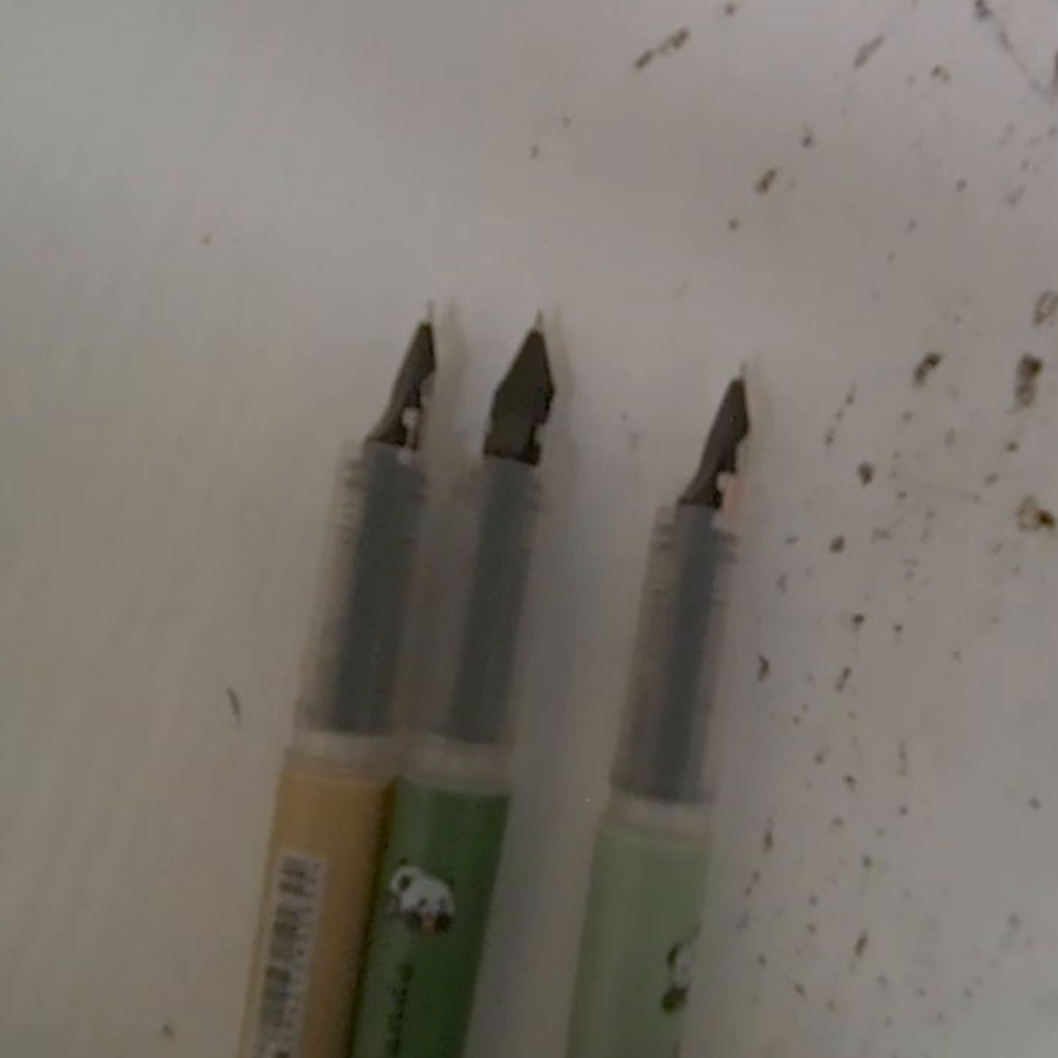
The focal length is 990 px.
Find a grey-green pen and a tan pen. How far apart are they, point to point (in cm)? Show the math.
Grey-green pen: at (658, 821), depth ≈ 10.4 cm
Tan pen: at (342, 754), depth ≈ 9.7 cm
Difference across the image ≈ 3.2 cm
Depth difference = 10.4 - 9.7 = 0.7 cm
Total distance = sqrt(difference across the image^2 + depth difference^2) = sqrt(3.2^2 + 0.7^2) = 3.3 cm
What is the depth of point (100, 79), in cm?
11.0
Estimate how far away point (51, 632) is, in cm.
10.9
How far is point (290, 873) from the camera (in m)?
0.097
